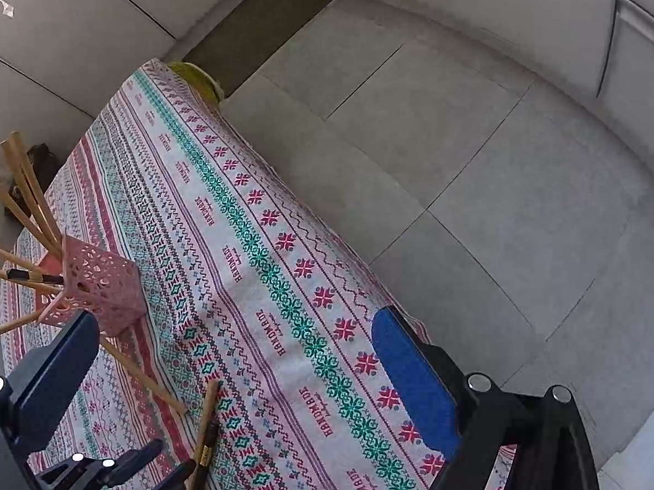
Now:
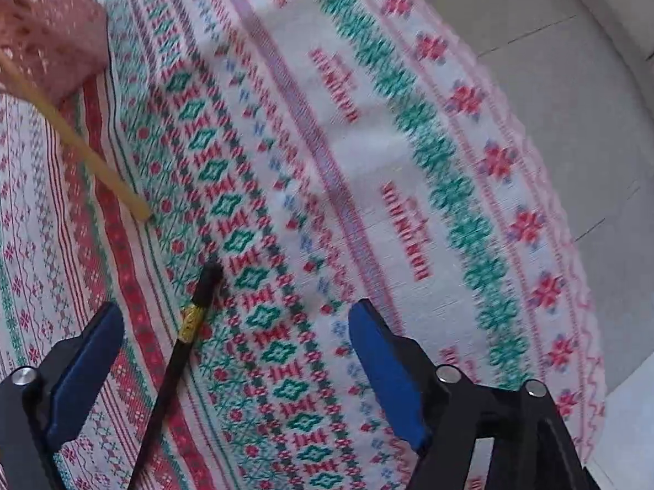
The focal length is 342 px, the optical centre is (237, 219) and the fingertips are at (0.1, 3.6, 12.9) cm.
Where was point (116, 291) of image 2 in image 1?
[172, 452]
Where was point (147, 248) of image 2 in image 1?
[187, 429]
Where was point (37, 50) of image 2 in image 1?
[100, 310]
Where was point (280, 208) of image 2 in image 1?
[251, 405]
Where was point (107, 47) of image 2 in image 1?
[143, 297]
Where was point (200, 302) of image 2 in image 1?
[209, 444]
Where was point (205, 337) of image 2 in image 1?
[222, 473]
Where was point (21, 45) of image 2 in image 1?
[89, 308]
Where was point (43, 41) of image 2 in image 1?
[103, 305]
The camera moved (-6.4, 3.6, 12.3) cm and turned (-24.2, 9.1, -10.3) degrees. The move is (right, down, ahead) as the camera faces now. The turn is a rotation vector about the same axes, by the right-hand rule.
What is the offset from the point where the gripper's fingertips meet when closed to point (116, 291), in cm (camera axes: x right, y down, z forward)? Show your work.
Match in image 1: (172, 452)
Lens distortion: too large to triangulate
Estimated depth ≈ 17.8 cm
Right of the camera ≈ -6.7 cm
Down from the camera ≈ 4.0 cm
From the fingertips = (right, down, depth) − fingertips = (-6.7, 4.0, 17.8) − (0.1, 3.6, 12.9) = (-6.8, 0.4, 4.9) cm
Would closing now pinch that exact spot? no
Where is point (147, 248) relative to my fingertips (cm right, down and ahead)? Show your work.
Match in image 1: (187, 429)
Lens distortion: too large to triangulate
Estimated depth ≈ 17.2 cm
Right of the camera = (x − centre x) × depth / focal length = (147 − 237) × 17.2 / 342 = -4.5 cm
Down from the camera = (y − centre y) × depth / focal length = (248 − 219) × 17.2 / 342 = 1.5 cm
From the fingertips = (right, down, depth) − fingertips = (-4.5, 1.5, 17.2) − (0.1, 3.6, 12.9) = (-4.6, -2.1, 4.3) cm
Would closing now pinch that exact spot? no
